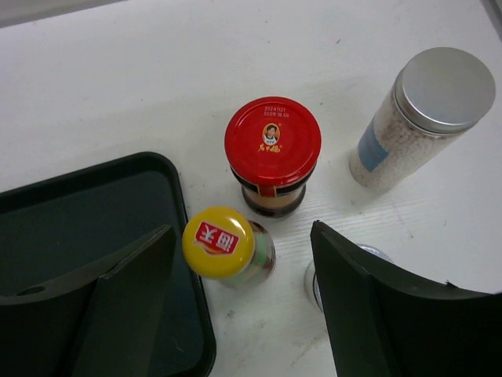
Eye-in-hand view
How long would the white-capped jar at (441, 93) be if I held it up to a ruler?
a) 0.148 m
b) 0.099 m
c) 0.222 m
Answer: a)
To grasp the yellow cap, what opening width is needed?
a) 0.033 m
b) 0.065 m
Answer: a)
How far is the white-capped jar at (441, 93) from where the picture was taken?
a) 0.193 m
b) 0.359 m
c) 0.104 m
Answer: a)
